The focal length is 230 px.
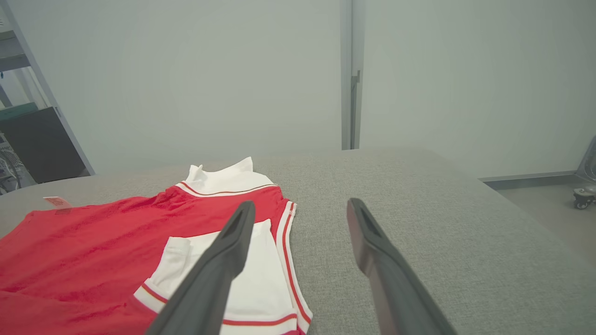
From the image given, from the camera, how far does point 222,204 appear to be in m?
0.325

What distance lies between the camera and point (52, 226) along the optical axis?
1.039 feet

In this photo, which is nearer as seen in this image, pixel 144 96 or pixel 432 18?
pixel 432 18

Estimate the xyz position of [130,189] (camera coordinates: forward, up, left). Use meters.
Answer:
(0.417, -0.003, 0.307)

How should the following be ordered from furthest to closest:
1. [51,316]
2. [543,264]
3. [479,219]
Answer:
[479,219] > [543,264] > [51,316]

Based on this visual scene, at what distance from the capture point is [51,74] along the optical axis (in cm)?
69.5

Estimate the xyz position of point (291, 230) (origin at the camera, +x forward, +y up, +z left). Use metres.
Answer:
(0.280, -0.053, 0.007)

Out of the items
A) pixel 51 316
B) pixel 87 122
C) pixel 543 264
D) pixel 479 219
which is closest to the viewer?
pixel 51 316

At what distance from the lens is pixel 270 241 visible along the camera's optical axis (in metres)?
0.251

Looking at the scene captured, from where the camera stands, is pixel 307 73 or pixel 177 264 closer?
pixel 177 264

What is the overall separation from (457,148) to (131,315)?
1.010m

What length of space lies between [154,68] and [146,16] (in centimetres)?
13.6

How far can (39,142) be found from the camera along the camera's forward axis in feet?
4.272

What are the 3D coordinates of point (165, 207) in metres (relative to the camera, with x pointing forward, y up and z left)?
(0.335, -0.029, 0.194)

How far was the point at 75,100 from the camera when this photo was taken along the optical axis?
0.739m

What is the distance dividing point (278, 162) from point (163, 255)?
0.931 ft

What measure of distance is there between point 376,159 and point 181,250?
0.372 metres

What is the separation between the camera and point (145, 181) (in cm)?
43.9

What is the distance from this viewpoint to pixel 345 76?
0.714 m

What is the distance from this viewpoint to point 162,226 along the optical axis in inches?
11.58

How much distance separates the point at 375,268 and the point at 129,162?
1.028 m

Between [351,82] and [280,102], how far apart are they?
23.4 centimetres
